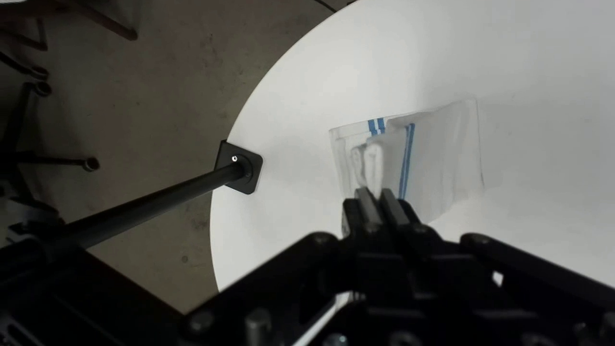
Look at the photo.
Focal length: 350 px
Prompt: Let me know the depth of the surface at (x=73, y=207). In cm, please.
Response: 179 cm

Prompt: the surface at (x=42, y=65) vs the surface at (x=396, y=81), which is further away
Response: The surface at (x=42, y=65)

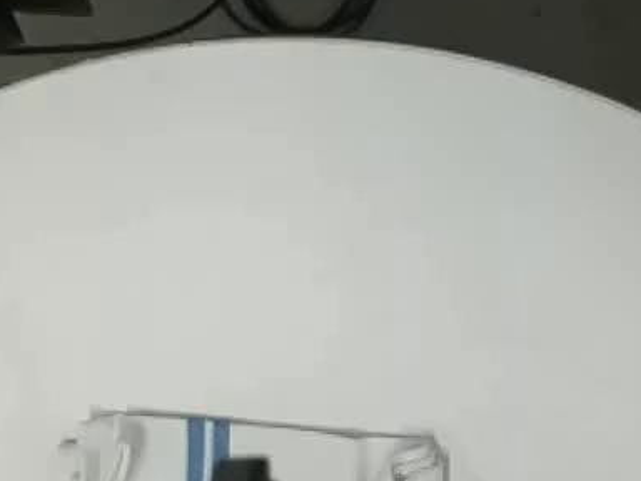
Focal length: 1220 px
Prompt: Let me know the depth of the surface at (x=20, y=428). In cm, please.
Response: 70 cm

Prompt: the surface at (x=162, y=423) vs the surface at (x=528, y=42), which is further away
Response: The surface at (x=528, y=42)

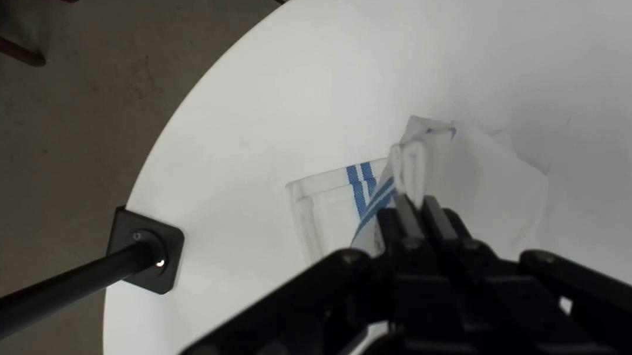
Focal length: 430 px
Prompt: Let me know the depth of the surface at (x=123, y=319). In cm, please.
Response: 52 cm

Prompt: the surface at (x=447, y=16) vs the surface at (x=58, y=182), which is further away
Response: The surface at (x=58, y=182)

